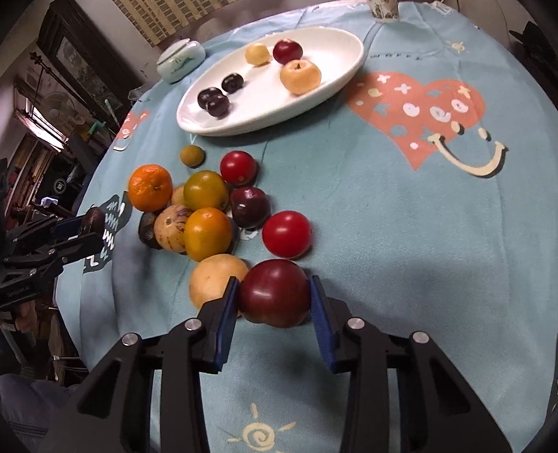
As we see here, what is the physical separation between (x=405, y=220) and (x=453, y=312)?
0.07 meters

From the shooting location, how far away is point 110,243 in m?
0.25

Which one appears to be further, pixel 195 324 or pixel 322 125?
pixel 322 125

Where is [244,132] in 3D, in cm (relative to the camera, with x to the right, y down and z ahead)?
(-3.2, -8.9, 19.4)

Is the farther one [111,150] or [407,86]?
[111,150]

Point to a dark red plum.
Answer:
(275, 292)

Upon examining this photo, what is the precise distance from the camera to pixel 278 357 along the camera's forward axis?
0.12 metres

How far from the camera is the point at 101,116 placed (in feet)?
4.06

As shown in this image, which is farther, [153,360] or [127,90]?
[127,90]

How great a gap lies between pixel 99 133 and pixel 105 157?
197.3 centimetres

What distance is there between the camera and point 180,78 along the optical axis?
1.393ft

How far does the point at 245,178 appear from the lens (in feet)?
0.58

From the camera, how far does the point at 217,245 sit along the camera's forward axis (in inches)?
5.91

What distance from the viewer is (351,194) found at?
15.0cm

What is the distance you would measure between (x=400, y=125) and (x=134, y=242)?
0.30 m

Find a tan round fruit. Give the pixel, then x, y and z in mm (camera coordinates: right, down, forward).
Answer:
(214, 279), at (-40, 33, 129)

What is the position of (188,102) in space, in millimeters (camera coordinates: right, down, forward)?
(-131, -180, 264)

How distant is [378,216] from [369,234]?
14 millimetres

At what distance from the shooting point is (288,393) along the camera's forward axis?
0.11 m
